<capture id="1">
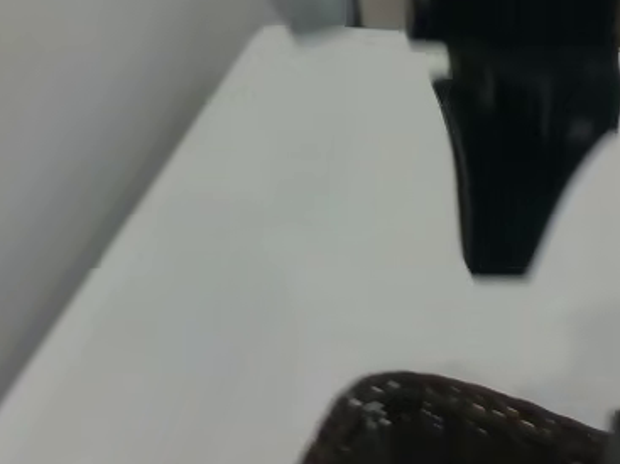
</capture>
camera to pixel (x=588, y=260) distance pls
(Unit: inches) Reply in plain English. Looking through the camera, pixel (x=588, y=260) is about 28.1 inches away.
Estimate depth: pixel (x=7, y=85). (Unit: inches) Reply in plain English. The estimated depth of pixel (x=7, y=85) from the camera is 32.2 inches.
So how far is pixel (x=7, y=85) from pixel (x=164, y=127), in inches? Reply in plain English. The segment joining pixel (x=7, y=85) and pixel (x=164, y=127) has a length of 8.8 inches.
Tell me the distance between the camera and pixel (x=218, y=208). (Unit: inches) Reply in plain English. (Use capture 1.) The photo places pixel (x=218, y=208) at a depth of 32.4 inches.
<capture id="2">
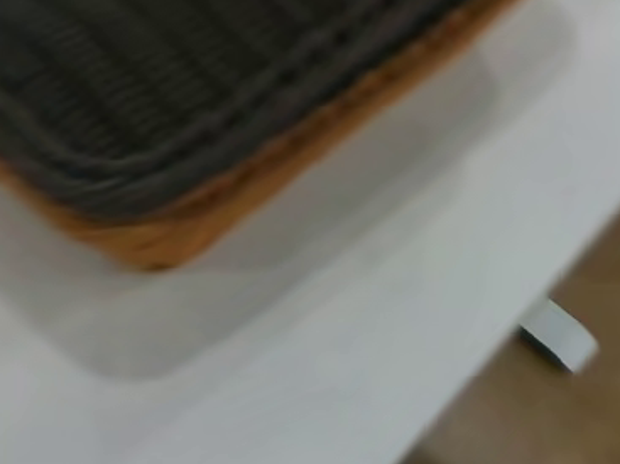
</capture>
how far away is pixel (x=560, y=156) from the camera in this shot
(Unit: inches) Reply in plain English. From where the picture was taken, pixel (x=560, y=156) is about 18.3 inches away.
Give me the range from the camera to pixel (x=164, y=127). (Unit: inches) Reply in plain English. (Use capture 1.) The depth at pixel (x=164, y=127) is 40.3 inches.
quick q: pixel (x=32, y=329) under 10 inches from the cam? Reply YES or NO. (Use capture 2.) NO.
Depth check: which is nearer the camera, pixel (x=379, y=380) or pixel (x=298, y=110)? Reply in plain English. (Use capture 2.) Of pixel (x=379, y=380) and pixel (x=298, y=110), the lower depth value goes to pixel (x=298, y=110).
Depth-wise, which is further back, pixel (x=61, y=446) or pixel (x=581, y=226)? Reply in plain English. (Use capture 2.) Between pixel (x=61, y=446) and pixel (x=581, y=226), the greater distance from the camera belongs to pixel (x=581, y=226).
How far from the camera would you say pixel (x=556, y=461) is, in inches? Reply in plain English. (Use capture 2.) Pixel (x=556, y=461) lies at roughly 46.5 inches from the camera.
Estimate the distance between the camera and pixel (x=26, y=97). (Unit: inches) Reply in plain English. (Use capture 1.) The distance between the lens and pixel (x=26, y=97) is 33.0 inches.
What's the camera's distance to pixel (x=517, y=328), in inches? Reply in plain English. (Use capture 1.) Relative to the camera, pixel (x=517, y=328) sits at a depth of 27.4 inches.
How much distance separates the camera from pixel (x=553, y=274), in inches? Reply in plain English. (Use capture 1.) In camera coordinates, pixel (x=553, y=274) has a depth of 28.1 inches.
